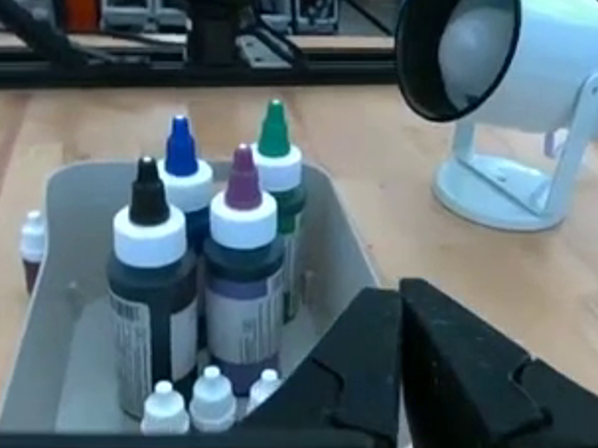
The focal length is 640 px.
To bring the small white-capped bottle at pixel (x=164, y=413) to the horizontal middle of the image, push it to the right.
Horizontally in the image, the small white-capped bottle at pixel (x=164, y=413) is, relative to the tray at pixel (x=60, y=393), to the right.
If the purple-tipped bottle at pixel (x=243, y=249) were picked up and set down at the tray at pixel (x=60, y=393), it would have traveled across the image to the left.
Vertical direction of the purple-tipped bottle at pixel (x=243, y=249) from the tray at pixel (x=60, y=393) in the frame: up
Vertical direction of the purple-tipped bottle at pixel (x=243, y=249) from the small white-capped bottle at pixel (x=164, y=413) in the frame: up
